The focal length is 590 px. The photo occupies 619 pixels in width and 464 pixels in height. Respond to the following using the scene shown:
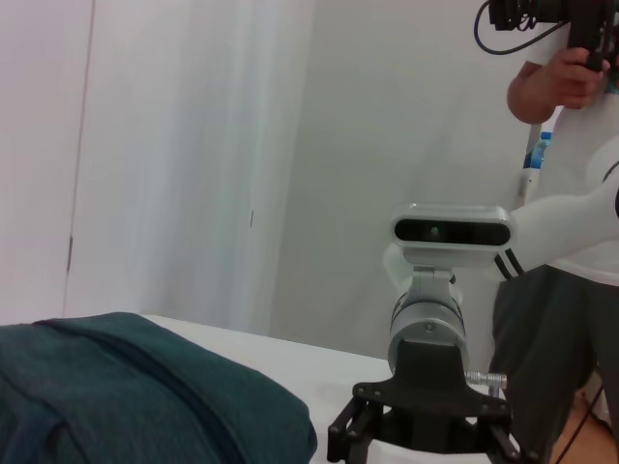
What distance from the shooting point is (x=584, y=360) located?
1235 millimetres

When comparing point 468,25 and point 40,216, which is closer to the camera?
point 40,216

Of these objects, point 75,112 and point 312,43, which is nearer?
point 75,112

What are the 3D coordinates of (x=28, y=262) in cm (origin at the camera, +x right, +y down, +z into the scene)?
(-30.6, 3.1, 66.2)

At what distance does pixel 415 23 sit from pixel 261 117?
686 millimetres

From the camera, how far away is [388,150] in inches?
73.35

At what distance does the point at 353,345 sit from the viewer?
6.264 ft

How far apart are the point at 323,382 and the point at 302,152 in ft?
3.838

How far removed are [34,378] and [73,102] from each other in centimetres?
51.9

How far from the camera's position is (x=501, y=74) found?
1.820m

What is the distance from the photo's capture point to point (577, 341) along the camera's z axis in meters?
1.221

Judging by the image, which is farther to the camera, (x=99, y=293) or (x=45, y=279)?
(x=99, y=293)

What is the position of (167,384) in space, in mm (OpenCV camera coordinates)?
(-59, 65, 256)

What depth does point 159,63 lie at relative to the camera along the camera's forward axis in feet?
2.910

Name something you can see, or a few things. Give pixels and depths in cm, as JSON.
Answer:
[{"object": "bag", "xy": [126, 396], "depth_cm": 24.0}, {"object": "person", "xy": [544, 324], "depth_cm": 126.1}]

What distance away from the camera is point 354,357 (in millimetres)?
938

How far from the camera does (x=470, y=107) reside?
183.7 cm

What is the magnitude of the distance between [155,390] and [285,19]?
4.662ft
